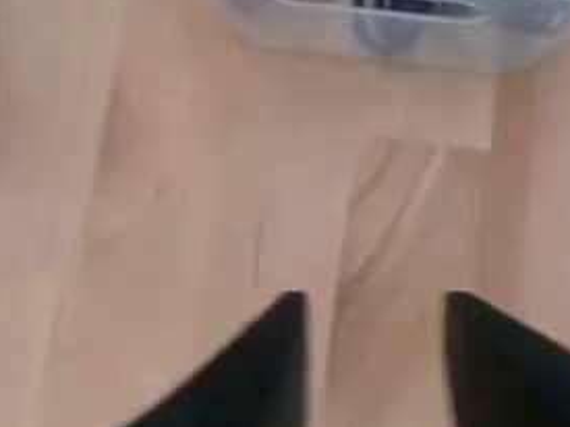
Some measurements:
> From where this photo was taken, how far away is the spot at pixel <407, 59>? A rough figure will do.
24 cm
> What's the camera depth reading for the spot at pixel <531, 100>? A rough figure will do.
23 cm
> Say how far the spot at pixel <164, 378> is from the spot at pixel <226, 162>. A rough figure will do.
8 cm
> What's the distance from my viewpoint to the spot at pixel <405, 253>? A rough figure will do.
23 cm
